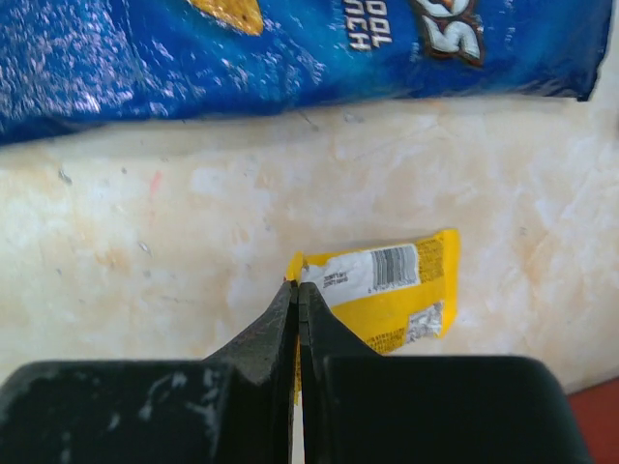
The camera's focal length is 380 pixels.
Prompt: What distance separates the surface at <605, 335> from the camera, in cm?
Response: In camera coordinates, the surface at <605, 335> has a depth of 28.3 centimetres.

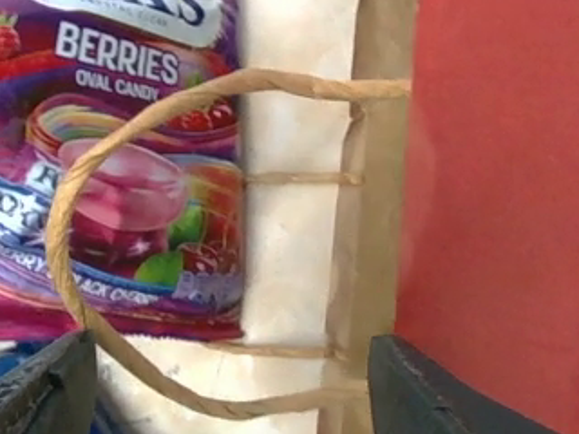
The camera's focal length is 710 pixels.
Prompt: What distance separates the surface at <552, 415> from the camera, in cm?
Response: In camera coordinates, the surface at <552, 415> has a depth of 26.2 centimetres.

